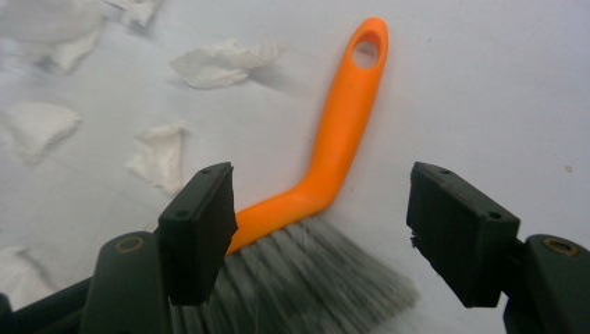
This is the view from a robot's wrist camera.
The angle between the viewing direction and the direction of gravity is 13°.
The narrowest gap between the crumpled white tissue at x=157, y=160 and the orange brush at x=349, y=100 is 4.1 centimetres.
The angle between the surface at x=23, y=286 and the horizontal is 1°.
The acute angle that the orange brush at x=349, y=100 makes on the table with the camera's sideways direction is 59°.
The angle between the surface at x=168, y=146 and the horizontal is 39°.
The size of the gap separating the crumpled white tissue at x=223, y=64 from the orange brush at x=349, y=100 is 3.7 centimetres.
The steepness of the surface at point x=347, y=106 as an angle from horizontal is 2°.
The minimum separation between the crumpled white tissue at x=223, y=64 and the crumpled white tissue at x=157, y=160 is 2.5 centimetres.
